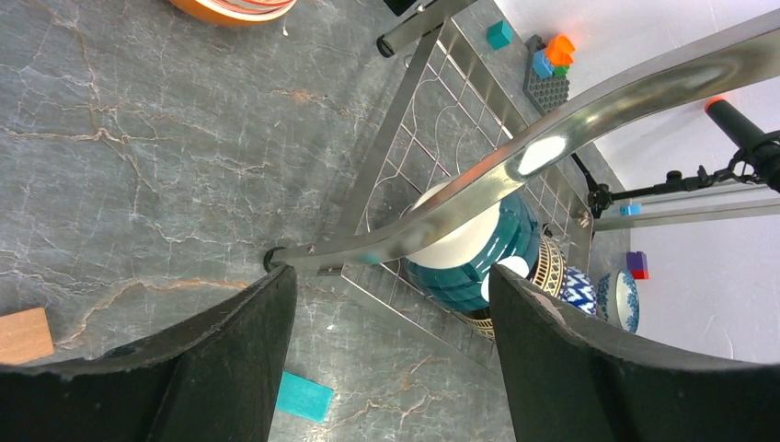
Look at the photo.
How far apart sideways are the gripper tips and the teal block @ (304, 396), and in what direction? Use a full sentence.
The arm's lateral step to align the jaws with the teal block @ (304, 396) is 0.064 m left.
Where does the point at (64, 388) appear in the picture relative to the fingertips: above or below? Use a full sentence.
The point at (64, 388) appears below the fingertips in the picture.
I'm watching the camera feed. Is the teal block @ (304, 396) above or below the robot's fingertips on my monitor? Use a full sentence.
The teal block @ (304, 396) appears below the robot's fingertips in the camera image.
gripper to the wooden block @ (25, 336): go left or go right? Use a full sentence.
Aligning the TCP with the wooden block @ (25, 336) requires a shift to the left.
